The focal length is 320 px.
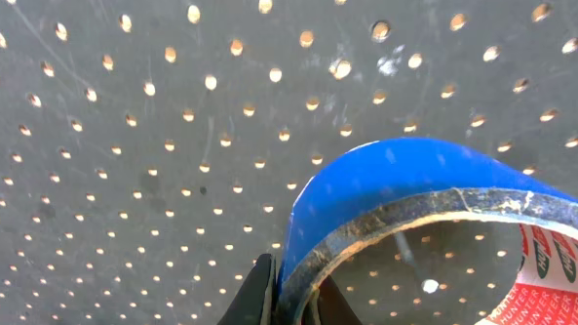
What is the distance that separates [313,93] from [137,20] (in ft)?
0.238

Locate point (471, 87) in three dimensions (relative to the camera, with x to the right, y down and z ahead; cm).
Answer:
(7.2, -3.0, 12.5)

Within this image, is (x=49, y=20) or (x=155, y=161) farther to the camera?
(x=155, y=161)

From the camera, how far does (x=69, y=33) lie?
123mm

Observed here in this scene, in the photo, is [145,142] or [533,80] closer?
[533,80]

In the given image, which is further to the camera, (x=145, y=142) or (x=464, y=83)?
(x=145, y=142)

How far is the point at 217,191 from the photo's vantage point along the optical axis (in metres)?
0.157

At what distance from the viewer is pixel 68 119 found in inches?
5.57

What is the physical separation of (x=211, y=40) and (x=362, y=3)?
5.7 cm

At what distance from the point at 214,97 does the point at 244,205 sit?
0.057 meters

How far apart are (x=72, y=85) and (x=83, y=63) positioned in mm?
12

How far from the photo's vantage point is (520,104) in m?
0.128

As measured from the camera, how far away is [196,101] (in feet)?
0.442

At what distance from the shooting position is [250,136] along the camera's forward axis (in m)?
0.141

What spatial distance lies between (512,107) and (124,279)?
226 millimetres

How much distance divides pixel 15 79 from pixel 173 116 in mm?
67

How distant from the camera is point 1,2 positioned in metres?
0.119

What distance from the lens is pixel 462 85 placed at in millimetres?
125

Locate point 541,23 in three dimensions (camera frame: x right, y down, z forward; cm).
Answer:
(9.0, -4.9, 11.3)

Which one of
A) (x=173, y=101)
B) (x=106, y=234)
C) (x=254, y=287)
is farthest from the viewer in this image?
(x=106, y=234)

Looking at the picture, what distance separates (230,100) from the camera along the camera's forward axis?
5.26 inches

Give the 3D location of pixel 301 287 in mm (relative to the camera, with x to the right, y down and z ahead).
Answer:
(3, 29, 75)

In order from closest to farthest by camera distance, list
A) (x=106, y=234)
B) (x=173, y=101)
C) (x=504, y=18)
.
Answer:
1. (x=504, y=18)
2. (x=173, y=101)
3. (x=106, y=234)
